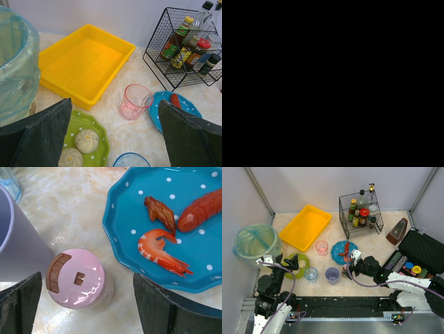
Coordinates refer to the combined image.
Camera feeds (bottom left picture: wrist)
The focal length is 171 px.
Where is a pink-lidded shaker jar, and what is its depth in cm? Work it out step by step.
Pixel: (79, 278)
Endpoints: (76, 309), (84, 250)
Span in pixels = sqrt((84 - 76)^2 + (309 - 250)^2) = 60 px
Actual span: about 4.4 cm
Distance = focal length * actual span / span in pixels = 171 * 4.4 / 60 = 12.5 cm
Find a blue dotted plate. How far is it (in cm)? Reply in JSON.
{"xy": [216, 248], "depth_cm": 21.8}
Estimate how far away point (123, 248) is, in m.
0.23
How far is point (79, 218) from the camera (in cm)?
26.3
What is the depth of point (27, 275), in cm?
18.5
